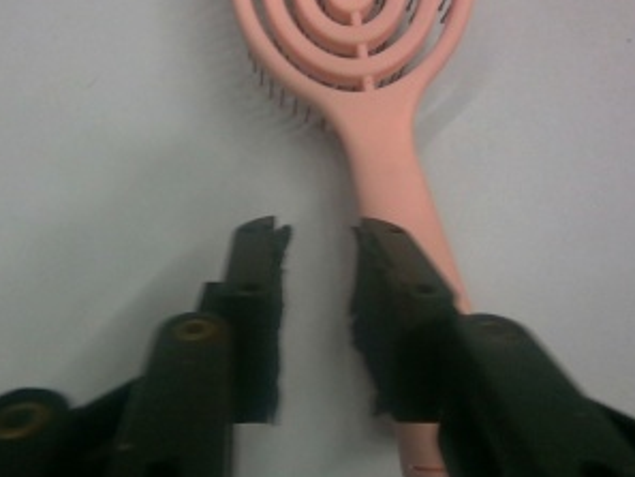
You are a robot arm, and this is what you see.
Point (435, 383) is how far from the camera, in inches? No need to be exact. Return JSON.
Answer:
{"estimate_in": 3}
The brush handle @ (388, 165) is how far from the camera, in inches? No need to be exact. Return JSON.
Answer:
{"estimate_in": 5}
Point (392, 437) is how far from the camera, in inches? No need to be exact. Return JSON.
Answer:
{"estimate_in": 6}
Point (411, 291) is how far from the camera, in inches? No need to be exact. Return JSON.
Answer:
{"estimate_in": 3}
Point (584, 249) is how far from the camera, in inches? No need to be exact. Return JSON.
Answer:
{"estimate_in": 6}
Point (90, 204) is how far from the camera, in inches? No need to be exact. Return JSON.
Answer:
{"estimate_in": 6}
